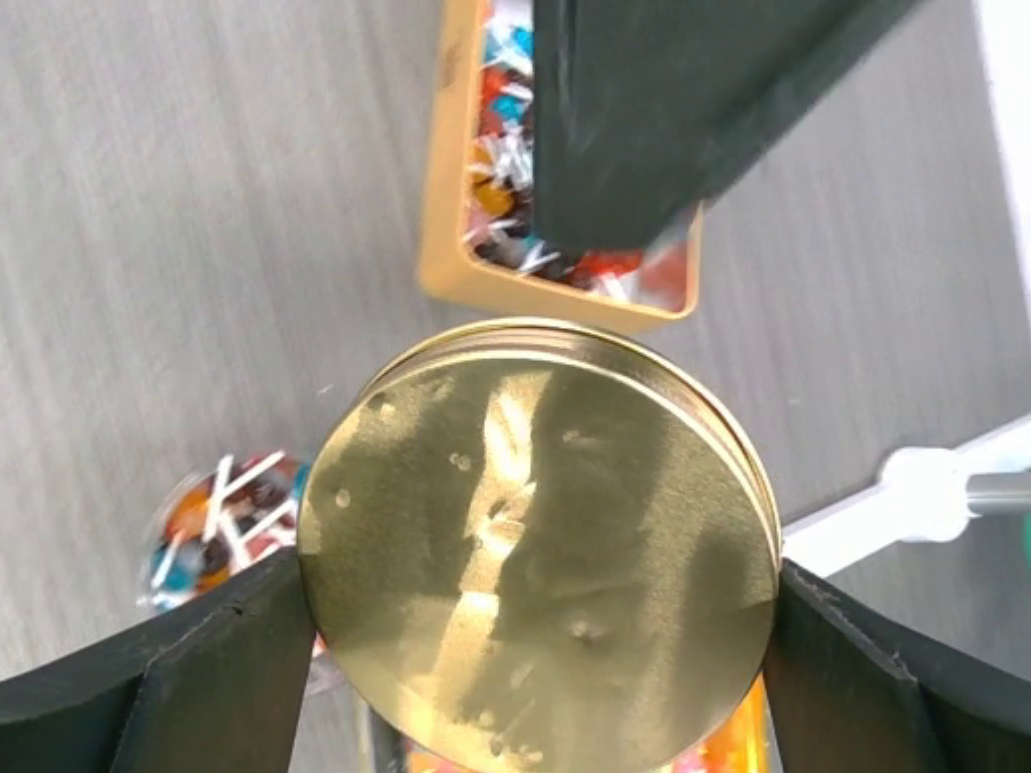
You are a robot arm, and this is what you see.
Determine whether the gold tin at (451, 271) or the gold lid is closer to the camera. The gold lid
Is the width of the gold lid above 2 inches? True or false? True
